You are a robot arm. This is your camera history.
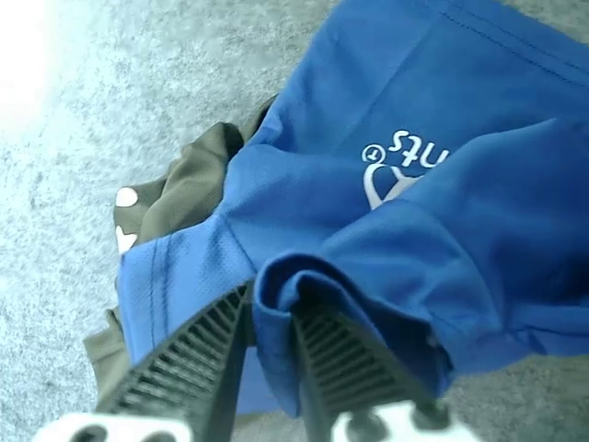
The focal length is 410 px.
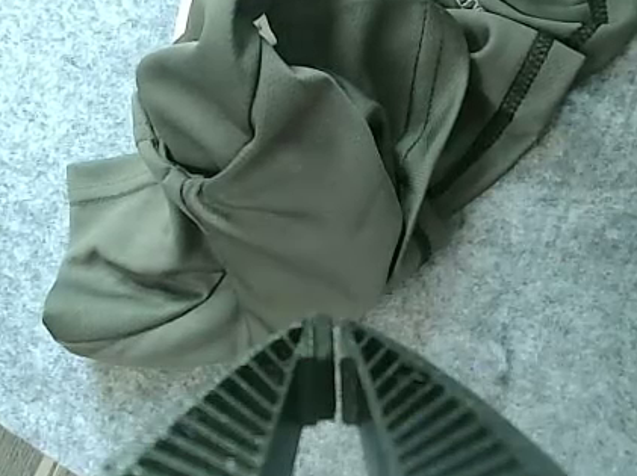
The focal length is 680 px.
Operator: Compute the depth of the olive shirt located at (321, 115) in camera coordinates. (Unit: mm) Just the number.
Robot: 197
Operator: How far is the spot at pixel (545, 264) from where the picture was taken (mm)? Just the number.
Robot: 252
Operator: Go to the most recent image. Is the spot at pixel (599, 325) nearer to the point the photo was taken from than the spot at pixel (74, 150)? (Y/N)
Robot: Y
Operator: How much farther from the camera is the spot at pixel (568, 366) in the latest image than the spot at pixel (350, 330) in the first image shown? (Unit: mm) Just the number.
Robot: 142
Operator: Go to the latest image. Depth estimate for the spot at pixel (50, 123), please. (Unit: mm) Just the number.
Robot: 319
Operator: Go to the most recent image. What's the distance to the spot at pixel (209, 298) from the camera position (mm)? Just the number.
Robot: 282
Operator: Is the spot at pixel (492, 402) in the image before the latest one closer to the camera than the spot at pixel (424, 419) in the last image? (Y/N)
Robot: N
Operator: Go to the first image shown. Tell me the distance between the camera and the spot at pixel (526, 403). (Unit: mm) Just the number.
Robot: 223
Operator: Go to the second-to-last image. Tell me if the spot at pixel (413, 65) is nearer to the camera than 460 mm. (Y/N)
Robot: Y
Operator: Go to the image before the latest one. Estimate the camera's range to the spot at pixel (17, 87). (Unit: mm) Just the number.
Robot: 291
